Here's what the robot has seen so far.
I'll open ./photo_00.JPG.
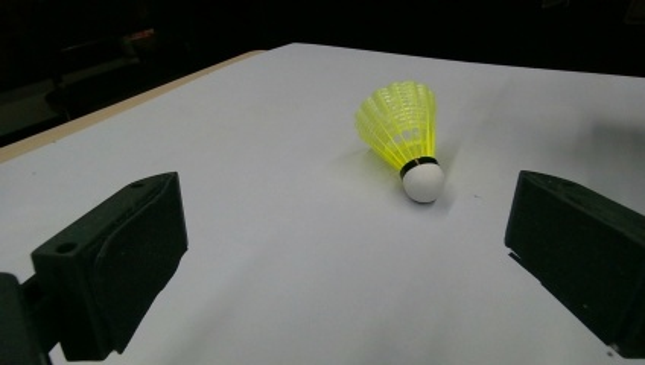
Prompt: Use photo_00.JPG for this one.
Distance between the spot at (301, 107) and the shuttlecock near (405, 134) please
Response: Best guess: 16.3 cm.

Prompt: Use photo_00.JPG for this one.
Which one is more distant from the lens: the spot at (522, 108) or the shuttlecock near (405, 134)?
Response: The spot at (522, 108) lies farther out.

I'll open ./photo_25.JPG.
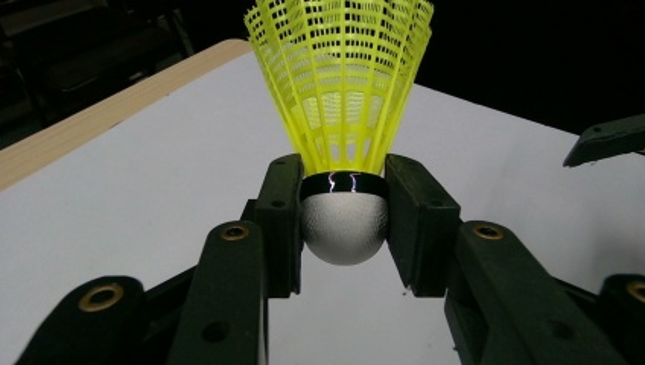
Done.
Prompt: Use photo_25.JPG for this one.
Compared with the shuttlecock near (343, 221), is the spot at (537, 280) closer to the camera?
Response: Yes.

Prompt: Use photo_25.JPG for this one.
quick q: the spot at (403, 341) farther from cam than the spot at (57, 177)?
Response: No.

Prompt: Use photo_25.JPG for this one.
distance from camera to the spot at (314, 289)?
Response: 23.0 cm.

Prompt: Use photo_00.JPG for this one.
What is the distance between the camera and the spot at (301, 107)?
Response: Looks like 36.0 cm.

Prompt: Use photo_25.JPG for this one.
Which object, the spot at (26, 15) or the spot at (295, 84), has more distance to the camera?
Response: Farther: the spot at (26, 15)

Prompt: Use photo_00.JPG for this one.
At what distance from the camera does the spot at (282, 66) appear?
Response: Somewhere near 47.5 cm.

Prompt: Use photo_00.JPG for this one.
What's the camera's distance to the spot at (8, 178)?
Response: Somewhere near 27.8 cm.

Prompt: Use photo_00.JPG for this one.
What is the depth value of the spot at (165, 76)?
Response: Around 115.7 cm.

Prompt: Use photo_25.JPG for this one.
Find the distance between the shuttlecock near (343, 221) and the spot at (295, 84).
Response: I'd say 3.8 cm.

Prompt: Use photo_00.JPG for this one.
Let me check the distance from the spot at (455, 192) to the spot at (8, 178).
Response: Roughly 36.3 cm in a straight line.

